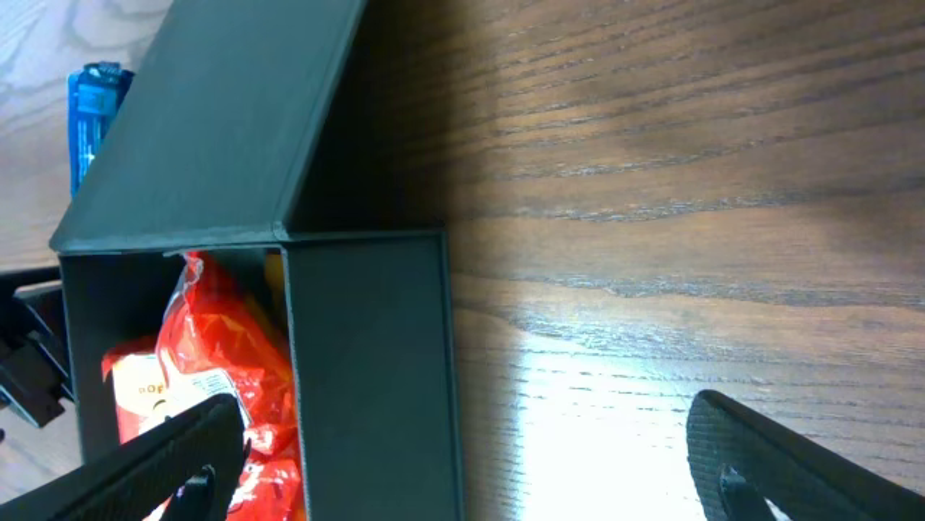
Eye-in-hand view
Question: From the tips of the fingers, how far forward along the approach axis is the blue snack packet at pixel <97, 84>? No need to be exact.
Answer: about 10 in

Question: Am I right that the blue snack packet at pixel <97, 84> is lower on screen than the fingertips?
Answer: no

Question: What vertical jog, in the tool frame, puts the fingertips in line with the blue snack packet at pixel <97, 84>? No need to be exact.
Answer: up: 2 in

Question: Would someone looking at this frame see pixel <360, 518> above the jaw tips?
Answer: no

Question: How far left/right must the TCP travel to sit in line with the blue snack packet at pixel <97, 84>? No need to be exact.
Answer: left: 10 in

